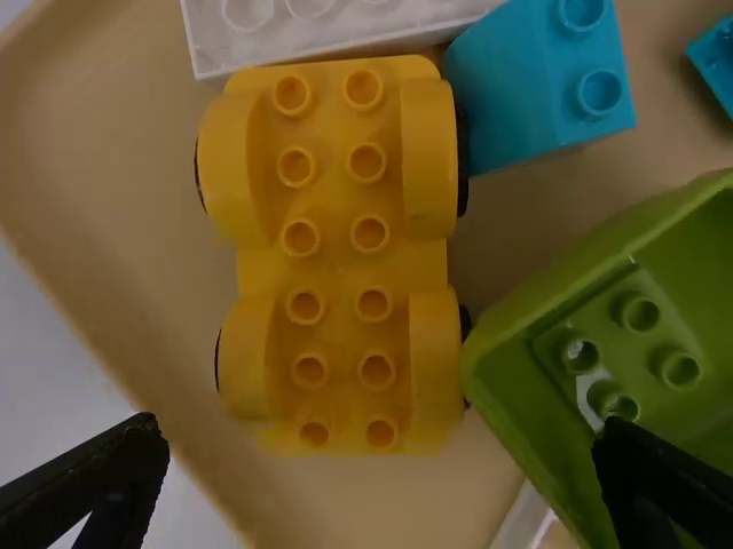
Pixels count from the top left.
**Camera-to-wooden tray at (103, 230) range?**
About 13.3 cm.

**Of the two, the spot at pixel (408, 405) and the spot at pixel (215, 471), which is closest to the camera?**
The spot at pixel (408, 405).

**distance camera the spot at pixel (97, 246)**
About 13.4 cm.

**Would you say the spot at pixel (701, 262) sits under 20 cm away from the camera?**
Yes.

